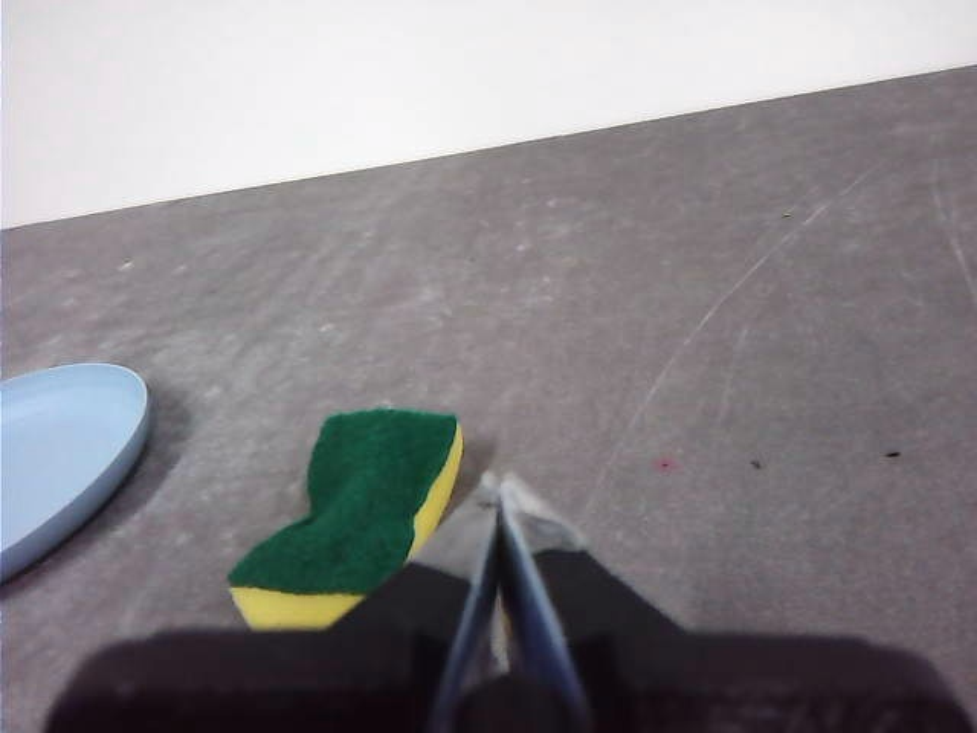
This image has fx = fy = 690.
> From the fingertips, how far forward (along the gripper axis) is the sponge?
(A) 45 mm (B) 79 mm (C) 250 mm (D) 141 mm
D
> Should you shift left or right to be lined up with the plate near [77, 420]?
(A) left (B) right
A
> sideways + vertical offset from gripper axis to the faint white scratch near [948, 217]
(A) left by 281 mm; up by 2 mm (B) right by 281 mm; up by 2 mm
B
> Left or right of the gripper: the sponge?
(A) left (B) right
A
> Still short of the plate after the jaws advance 200 mm straight ahead?
(A) No (B) Yes
B
